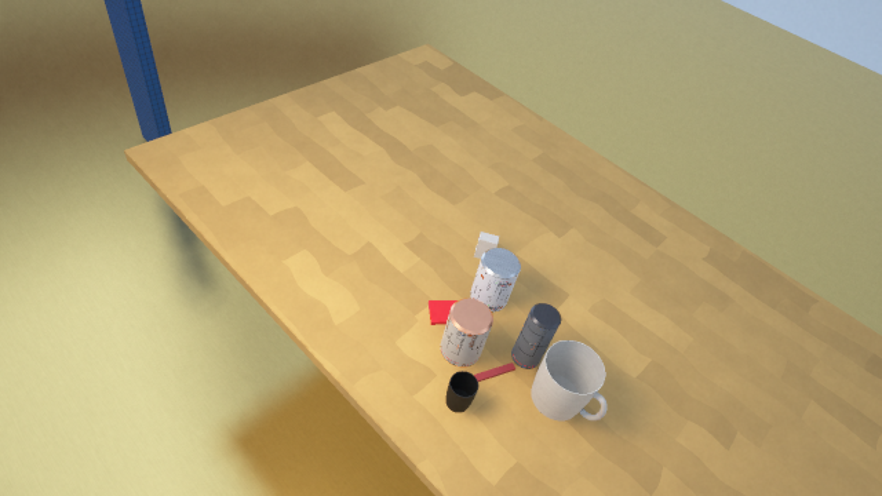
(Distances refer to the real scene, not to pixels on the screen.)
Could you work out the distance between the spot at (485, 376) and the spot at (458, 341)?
10 cm.
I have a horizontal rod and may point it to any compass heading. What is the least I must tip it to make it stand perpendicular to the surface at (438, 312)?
89°.
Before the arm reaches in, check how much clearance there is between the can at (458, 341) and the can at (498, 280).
6 cm.
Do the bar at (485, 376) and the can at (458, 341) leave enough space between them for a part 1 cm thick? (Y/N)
Y.
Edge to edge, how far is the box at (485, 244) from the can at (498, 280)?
6 cm.
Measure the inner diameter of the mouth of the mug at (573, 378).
10 cm.
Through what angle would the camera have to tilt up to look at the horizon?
47°.
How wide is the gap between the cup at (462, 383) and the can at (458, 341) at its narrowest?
4 cm.
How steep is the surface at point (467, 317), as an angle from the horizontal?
0°.
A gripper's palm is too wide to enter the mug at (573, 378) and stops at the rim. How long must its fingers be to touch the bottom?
10 cm.
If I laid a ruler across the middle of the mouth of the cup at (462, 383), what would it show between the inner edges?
4 cm.
